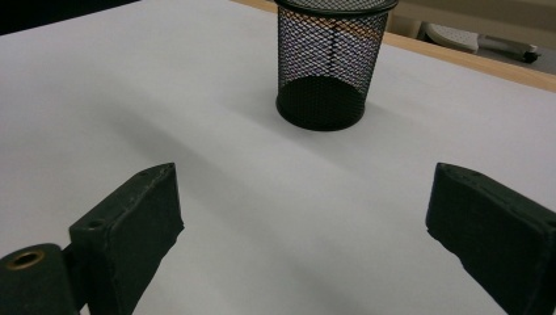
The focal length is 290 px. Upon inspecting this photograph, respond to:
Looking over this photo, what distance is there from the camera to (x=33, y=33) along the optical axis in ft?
1.31

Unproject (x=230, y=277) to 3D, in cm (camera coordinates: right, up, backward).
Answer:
(-2.6, -6.6, -15.6)

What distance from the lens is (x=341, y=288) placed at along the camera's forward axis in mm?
152

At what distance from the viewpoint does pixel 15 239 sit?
172 mm

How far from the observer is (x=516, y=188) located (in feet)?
0.65

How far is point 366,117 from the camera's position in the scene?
0.26 metres

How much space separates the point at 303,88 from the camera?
225 mm

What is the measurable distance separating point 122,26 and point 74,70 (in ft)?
0.43

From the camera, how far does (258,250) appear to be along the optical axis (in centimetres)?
16.7

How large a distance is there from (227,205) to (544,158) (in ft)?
0.80

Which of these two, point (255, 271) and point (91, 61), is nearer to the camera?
point (255, 271)

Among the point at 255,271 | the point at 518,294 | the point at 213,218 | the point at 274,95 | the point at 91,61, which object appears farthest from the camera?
the point at 91,61

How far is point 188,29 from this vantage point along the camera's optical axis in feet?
1.34

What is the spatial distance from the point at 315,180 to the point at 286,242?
0.05 metres

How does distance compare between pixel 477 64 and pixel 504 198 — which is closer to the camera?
pixel 504 198

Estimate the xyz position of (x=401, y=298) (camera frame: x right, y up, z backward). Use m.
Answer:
(0.065, -0.074, -0.148)

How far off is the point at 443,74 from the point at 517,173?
0.480 ft
